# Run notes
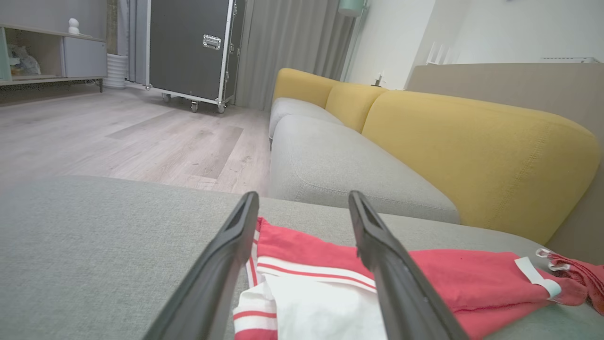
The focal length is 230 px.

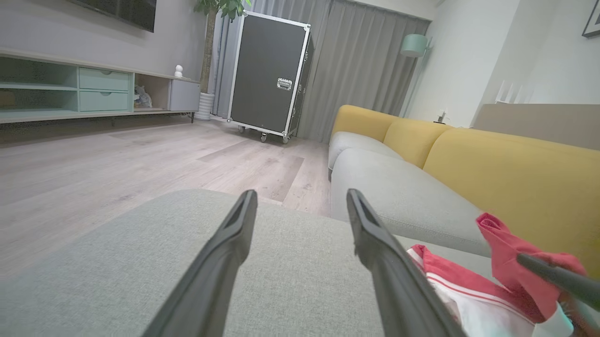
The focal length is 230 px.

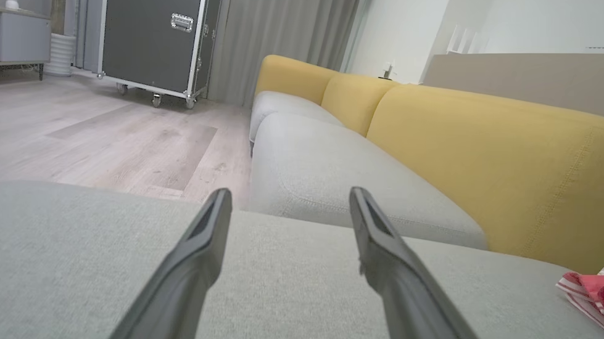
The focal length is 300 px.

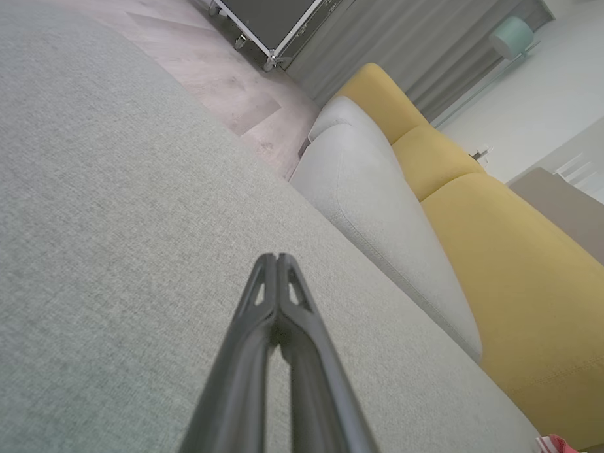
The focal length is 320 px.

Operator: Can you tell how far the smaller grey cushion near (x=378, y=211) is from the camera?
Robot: about 75.3 centimetres
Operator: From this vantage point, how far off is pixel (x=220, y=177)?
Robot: about 27.8 centimetres
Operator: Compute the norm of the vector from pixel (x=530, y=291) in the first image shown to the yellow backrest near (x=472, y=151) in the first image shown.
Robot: about 63.0 centimetres
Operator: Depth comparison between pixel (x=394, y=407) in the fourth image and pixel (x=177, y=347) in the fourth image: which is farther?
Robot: pixel (x=394, y=407) in the fourth image
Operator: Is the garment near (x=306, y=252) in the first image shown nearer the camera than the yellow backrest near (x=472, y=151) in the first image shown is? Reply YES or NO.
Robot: YES
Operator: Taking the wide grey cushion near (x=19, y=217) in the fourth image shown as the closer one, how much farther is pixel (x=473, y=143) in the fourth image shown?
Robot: about 233.4 centimetres
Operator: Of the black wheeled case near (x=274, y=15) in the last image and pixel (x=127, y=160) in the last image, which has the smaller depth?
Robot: pixel (x=127, y=160) in the last image
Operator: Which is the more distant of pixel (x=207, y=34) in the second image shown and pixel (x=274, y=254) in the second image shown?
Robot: pixel (x=207, y=34) in the second image shown
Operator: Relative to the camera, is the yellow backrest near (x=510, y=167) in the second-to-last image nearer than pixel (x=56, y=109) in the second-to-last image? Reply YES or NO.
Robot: YES
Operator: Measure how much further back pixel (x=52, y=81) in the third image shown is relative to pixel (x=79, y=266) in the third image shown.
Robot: about 206.8 centimetres
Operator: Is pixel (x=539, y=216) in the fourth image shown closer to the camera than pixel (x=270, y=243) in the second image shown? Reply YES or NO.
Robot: NO
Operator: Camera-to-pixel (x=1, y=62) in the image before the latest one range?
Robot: about 180.3 centimetres
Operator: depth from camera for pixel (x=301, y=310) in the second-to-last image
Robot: about 26.6 centimetres
